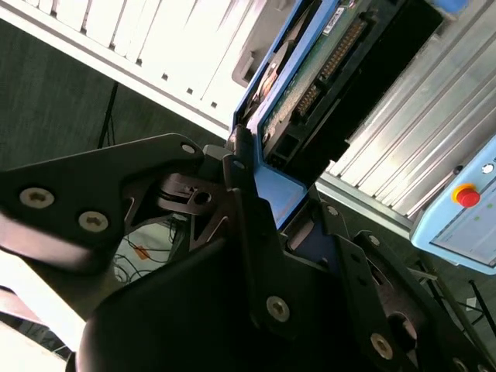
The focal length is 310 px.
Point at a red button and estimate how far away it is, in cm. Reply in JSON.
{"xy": [467, 197], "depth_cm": 46.4}
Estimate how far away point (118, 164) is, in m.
0.089
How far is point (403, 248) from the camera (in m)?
1.589
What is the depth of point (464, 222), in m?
0.518
